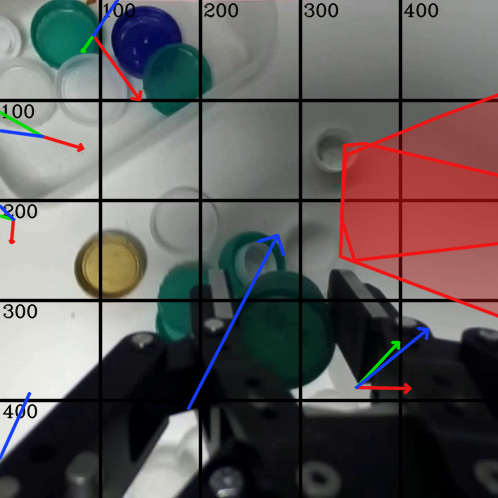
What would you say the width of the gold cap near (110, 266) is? 4.2 cm
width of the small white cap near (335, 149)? 2.8 cm
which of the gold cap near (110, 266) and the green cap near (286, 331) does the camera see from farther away The gold cap
